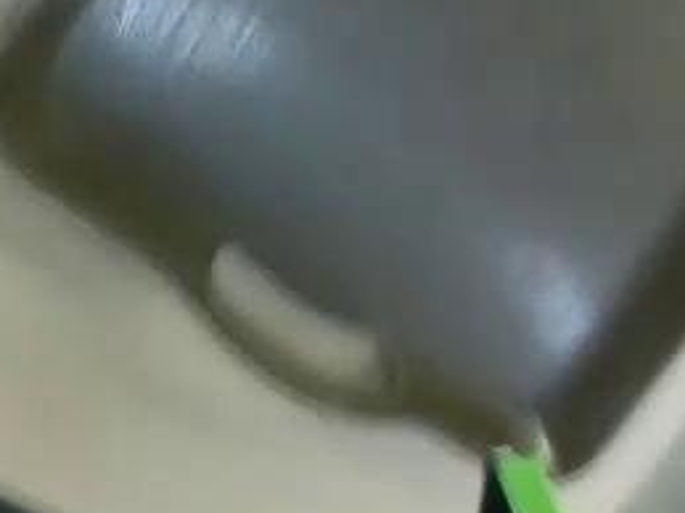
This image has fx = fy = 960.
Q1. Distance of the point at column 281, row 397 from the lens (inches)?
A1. 14.3 in

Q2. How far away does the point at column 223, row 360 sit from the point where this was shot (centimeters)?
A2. 34.9 cm

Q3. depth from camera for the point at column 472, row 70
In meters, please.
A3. 0.343 m

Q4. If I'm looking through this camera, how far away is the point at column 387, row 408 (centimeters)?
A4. 34.7 cm

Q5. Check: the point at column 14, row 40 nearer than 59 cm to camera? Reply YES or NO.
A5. YES

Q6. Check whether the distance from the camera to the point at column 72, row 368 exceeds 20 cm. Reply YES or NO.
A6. YES

